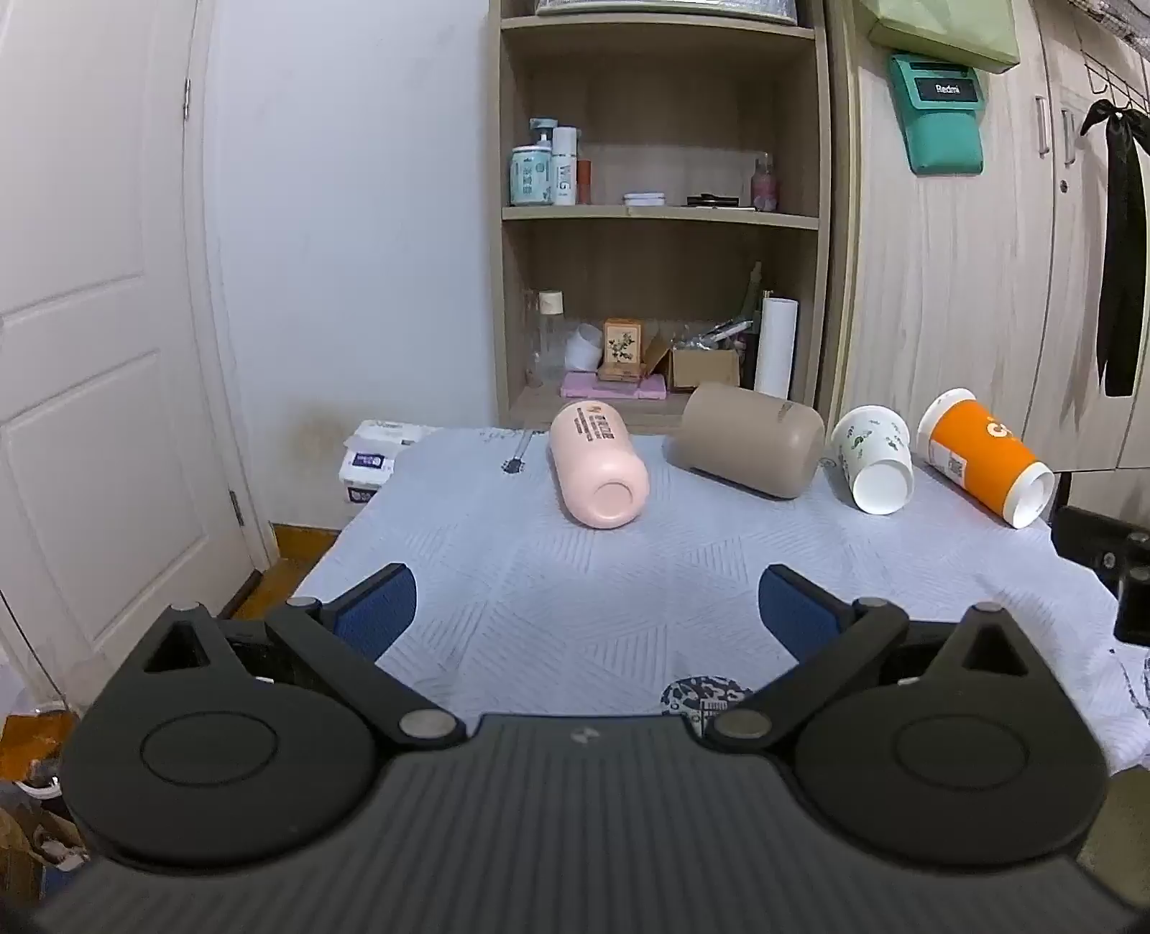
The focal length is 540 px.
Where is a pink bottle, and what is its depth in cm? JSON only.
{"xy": [596, 463], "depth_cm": 35.5}
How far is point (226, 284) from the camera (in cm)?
110.8
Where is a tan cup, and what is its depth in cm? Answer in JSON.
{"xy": [751, 438], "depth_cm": 39.3}
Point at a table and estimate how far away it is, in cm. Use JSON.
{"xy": [503, 575], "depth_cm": 32.3}
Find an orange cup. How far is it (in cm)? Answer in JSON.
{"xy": [985, 454], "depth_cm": 37.1}
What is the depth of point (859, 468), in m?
0.38
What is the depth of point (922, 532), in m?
0.35
